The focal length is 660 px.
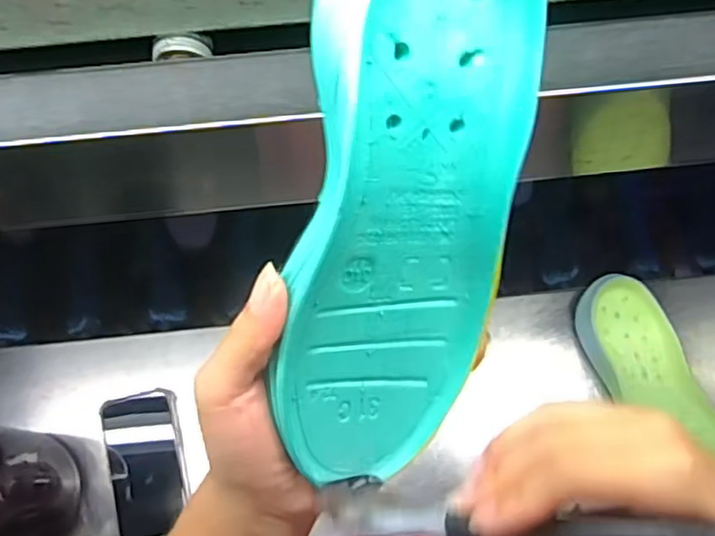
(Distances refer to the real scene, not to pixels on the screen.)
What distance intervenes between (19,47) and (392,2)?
24.5 centimetres

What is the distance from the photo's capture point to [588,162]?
2.582 feet

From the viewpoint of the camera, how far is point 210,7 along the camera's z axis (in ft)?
1.225

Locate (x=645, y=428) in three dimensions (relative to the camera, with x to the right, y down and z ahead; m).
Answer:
(0.101, 0.056, 0.219)

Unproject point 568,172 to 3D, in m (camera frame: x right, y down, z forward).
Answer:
(0.258, -0.114, 0.793)

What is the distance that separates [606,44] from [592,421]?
0.677ft

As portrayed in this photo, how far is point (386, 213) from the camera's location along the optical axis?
242 mm

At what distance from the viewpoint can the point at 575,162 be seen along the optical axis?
0.790 meters

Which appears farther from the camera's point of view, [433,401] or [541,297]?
[541,297]

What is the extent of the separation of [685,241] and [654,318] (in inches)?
8.62

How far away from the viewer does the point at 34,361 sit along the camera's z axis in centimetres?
76.8

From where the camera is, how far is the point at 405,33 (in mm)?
219

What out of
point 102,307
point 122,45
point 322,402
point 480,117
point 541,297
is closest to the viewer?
point 480,117

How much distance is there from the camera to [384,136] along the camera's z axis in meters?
0.230

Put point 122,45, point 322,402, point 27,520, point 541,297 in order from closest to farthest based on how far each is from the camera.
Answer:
point 322,402, point 122,45, point 27,520, point 541,297

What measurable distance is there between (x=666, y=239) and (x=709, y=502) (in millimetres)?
727

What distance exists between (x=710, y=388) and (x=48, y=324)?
0.784 meters

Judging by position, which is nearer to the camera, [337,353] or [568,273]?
[337,353]

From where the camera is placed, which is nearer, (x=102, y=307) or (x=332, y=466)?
(x=332, y=466)

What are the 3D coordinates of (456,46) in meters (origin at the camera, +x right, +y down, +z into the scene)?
(0.034, -0.074, 0.227)

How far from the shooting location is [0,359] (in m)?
0.766

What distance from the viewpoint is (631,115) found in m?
0.770

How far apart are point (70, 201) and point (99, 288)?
0.426ft
